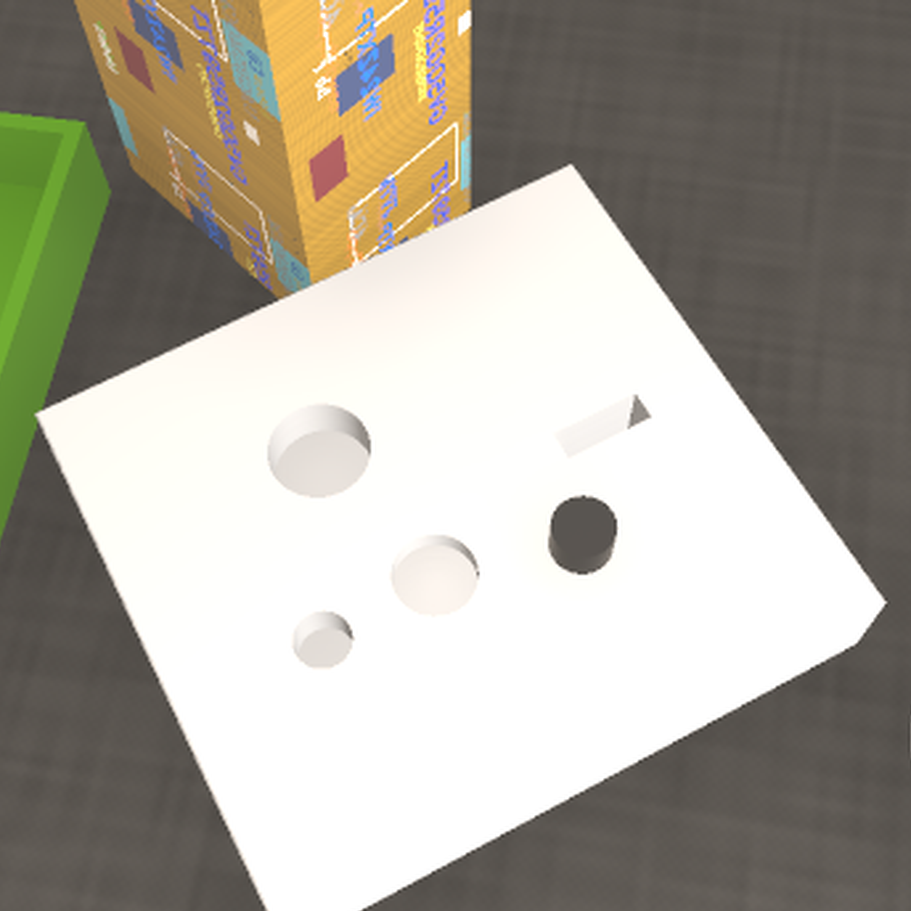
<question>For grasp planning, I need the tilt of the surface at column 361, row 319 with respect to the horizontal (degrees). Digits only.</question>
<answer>0</answer>
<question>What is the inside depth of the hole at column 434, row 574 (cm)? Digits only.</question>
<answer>0.6</answer>
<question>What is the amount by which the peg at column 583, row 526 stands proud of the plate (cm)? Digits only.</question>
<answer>0.9</answer>
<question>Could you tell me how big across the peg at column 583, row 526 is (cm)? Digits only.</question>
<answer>1.3</answer>
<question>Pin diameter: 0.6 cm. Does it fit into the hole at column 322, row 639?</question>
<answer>Yes.</answer>
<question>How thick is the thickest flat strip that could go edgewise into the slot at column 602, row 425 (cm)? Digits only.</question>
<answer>0.6</answer>
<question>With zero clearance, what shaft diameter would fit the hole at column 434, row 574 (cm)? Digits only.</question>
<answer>1.7</answer>
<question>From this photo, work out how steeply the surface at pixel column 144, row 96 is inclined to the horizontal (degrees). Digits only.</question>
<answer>90</answer>
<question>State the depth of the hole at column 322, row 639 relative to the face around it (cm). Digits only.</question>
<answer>1.0</answer>
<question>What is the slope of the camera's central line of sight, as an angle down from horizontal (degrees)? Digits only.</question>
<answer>64</answer>
